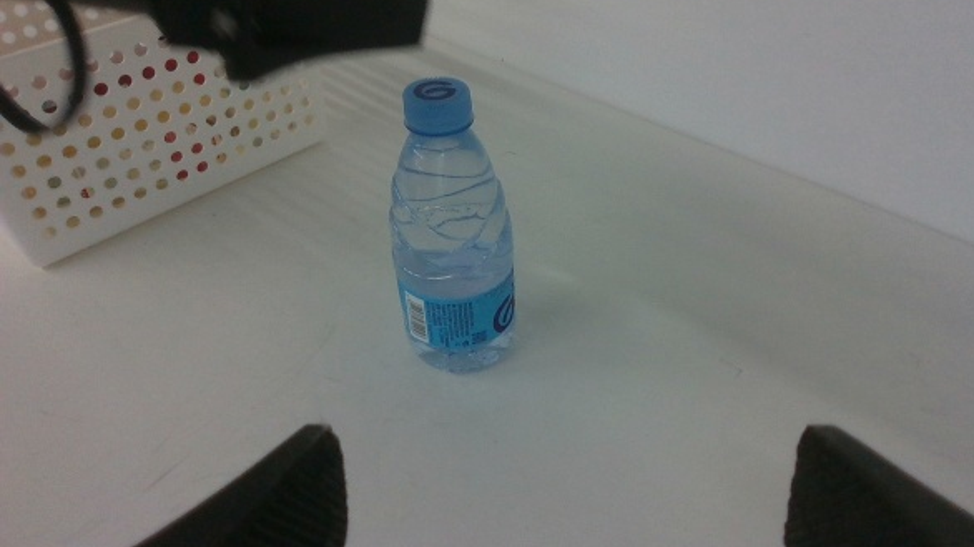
- How far apart sideways are the gripper tips and the bottle, and in what direction in cm?
- 4.7 cm to the left, more or less.
- How far in front of the end effector tip, along its axis, is the bottle in cm?
- The bottle is 25.8 cm ahead.
